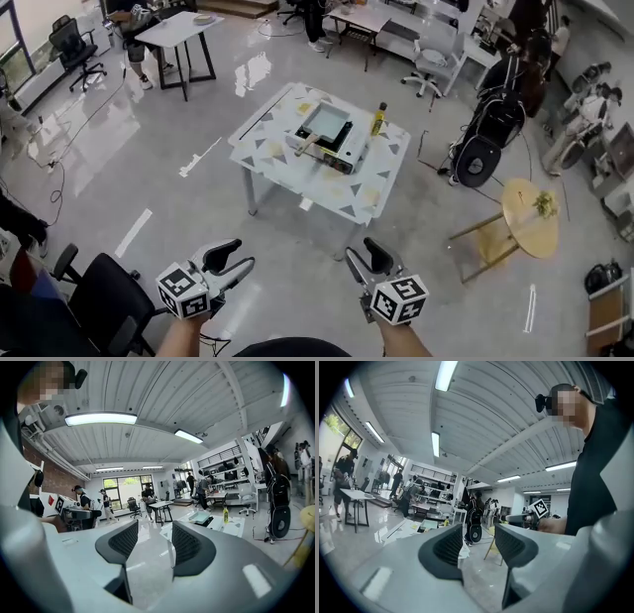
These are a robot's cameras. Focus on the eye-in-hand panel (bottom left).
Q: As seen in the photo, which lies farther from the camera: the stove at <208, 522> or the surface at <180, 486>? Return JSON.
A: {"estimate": "surface at <180, 486>"}
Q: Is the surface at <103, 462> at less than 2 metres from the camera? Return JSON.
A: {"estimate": false}
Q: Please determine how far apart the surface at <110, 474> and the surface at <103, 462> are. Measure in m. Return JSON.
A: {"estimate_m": 1.97}
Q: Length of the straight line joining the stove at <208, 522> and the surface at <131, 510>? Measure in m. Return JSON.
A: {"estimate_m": 3.97}
